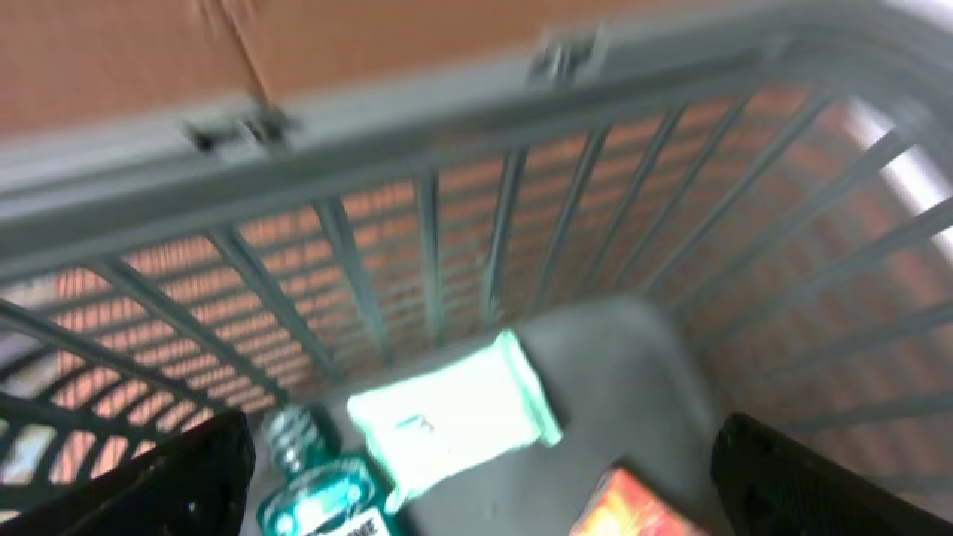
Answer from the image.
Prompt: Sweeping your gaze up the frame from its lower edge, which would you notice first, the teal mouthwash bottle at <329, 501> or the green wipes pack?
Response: the teal mouthwash bottle

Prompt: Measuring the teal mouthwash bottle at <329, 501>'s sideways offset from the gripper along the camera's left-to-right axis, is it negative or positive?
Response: negative

